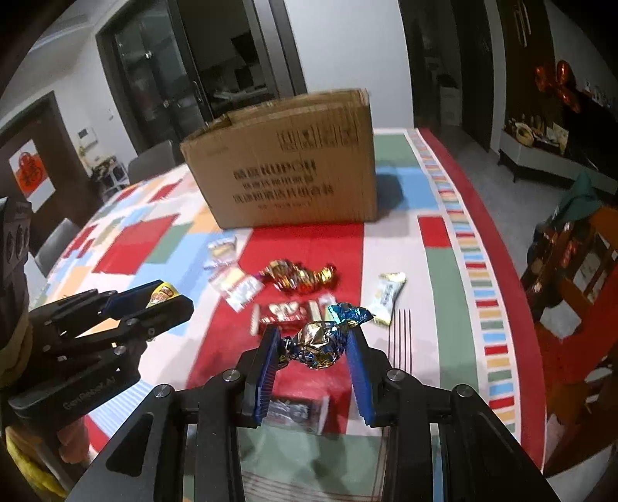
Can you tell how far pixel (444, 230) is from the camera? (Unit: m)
0.263 metres
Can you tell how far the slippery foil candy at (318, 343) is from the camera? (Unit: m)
0.110 metres
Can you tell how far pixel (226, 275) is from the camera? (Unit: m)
0.276 metres
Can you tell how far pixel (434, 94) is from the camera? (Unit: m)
2.332 metres
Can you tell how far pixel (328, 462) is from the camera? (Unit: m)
0.132 metres
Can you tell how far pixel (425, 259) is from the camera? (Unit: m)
0.240 metres
